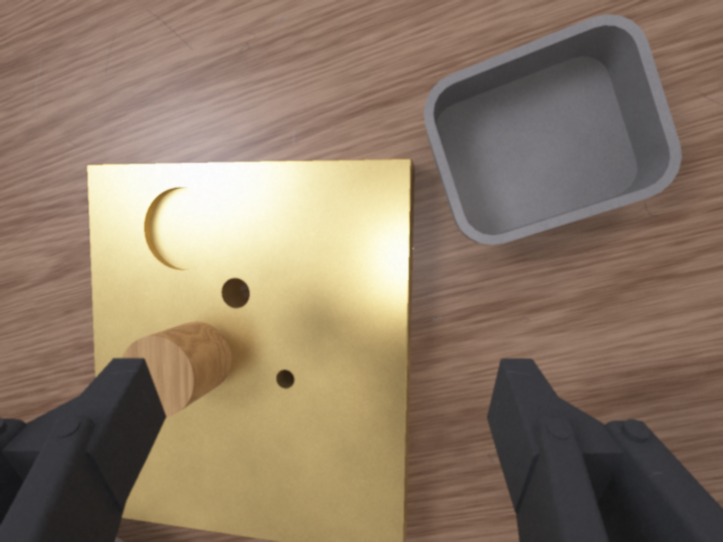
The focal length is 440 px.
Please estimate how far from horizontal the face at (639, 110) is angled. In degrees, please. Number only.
90
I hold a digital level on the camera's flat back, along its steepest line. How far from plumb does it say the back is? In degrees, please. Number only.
78
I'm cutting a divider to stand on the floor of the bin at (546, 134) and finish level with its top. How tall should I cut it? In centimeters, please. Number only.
2.5
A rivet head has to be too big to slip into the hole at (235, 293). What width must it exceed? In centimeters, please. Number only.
1.3
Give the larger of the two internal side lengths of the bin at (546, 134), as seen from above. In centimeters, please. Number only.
6.8
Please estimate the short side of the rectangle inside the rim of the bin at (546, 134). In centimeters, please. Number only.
5.5
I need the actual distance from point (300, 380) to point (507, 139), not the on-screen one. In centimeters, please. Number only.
12.9
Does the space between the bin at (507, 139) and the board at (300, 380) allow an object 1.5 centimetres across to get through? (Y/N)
N
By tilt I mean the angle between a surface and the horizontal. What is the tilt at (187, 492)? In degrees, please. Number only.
0
